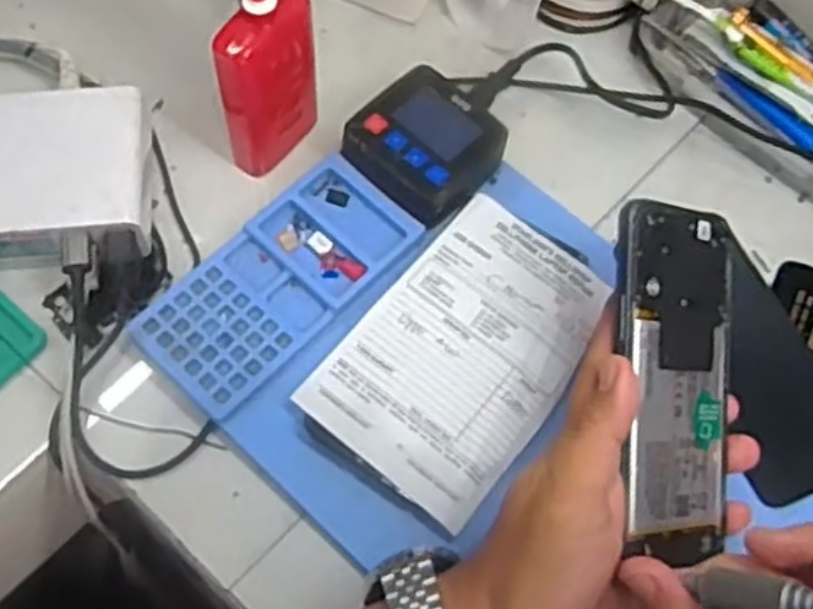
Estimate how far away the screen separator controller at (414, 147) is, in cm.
50.6
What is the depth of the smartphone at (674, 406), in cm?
40.5
